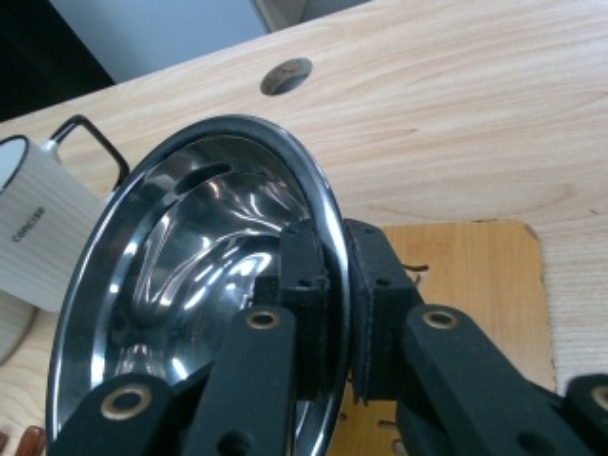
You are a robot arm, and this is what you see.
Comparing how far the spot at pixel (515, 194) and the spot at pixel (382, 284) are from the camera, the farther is the spot at pixel (515, 194).
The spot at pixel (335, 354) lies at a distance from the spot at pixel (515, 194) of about 0.162 metres.
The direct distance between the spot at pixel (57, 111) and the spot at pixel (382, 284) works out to 0.601 metres.
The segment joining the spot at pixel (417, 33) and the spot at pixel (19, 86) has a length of 1.548 metres.
